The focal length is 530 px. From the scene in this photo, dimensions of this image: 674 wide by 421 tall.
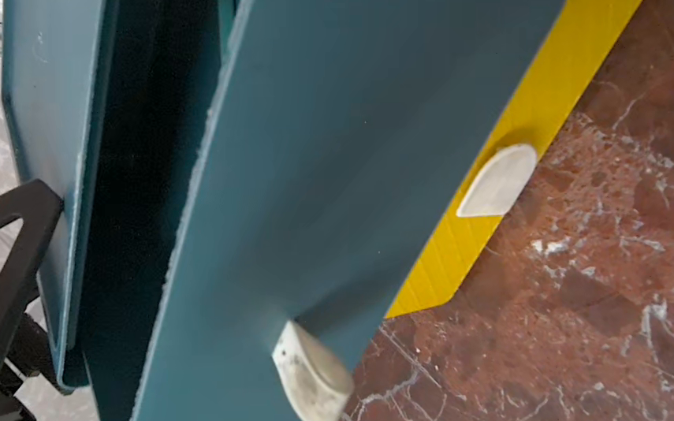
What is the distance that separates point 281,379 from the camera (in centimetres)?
16.2

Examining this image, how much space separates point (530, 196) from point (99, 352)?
0.22 metres

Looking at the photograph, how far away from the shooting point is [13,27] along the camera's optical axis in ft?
0.82

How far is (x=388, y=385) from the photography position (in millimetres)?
387

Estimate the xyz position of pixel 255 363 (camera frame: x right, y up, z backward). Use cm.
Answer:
(-2.4, -4.0, -15.2)

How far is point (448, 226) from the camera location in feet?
0.90

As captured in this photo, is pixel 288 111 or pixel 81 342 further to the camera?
pixel 81 342

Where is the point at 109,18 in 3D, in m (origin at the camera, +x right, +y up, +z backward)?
(-0.058, 0.046, -0.125)

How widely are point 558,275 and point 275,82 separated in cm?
22.9

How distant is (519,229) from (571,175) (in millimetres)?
38

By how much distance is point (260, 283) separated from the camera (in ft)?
0.44

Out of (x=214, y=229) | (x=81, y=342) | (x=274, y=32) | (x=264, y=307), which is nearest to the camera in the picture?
(x=274, y=32)

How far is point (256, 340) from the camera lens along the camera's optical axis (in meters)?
0.15

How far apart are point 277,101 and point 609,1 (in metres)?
0.18

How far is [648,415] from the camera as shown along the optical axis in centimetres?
26.7

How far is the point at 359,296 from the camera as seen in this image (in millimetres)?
162

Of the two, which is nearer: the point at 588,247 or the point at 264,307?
the point at 264,307

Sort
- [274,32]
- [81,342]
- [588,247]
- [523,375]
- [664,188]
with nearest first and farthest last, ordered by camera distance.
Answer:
[274,32] < [81,342] < [664,188] < [588,247] < [523,375]

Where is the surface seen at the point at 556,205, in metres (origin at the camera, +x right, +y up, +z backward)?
(0.103, 0.004, -0.287)

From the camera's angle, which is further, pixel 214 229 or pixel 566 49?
pixel 566 49

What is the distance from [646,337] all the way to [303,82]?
0.22 metres

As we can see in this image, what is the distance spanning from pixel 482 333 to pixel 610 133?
120mm

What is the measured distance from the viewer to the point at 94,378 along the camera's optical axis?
206 mm
